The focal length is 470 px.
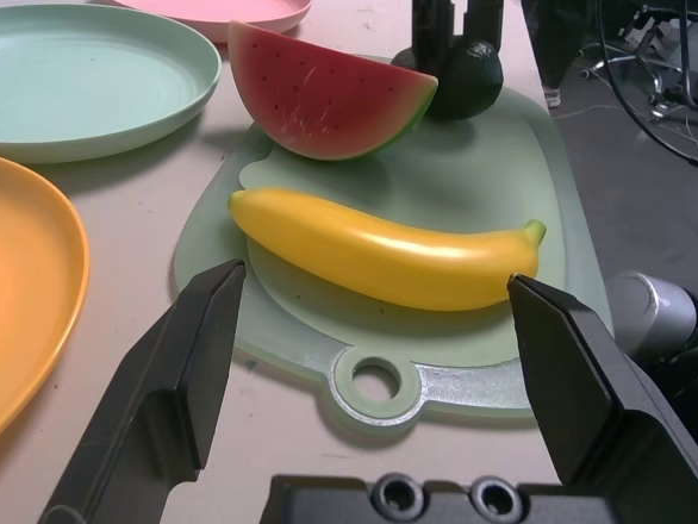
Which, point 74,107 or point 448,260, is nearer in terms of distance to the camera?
point 448,260

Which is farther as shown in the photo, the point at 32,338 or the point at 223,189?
the point at 223,189

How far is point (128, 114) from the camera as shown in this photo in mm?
296

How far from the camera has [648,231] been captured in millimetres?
1759

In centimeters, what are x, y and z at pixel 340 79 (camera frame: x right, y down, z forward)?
(-0.5, -9.8, 25.2)

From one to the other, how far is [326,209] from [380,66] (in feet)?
0.29

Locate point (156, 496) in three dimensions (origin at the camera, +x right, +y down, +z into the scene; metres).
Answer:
(-0.034, 0.041, 0.081)

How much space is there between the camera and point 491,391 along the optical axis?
187mm

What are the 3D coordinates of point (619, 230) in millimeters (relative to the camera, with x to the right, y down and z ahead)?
(1003, -117, 1752)

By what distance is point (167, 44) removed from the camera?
35.5 cm

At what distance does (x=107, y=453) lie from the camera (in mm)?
67

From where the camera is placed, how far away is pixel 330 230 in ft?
0.66

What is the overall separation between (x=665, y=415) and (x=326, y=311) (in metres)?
0.14

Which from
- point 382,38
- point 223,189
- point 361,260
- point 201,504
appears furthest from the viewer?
point 382,38

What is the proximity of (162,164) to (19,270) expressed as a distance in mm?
101

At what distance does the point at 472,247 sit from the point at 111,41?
0.33 m

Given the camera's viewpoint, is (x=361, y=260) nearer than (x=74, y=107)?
Yes

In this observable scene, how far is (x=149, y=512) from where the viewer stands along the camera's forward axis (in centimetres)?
7.8

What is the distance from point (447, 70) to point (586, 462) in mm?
286

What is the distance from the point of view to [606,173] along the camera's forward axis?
203.6 centimetres

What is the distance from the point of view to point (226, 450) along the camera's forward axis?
162mm

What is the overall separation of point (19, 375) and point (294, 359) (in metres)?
0.10

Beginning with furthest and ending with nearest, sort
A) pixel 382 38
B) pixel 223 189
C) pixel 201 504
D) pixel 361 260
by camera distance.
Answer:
1. pixel 382 38
2. pixel 223 189
3. pixel 361 260
4. pixel 201 504
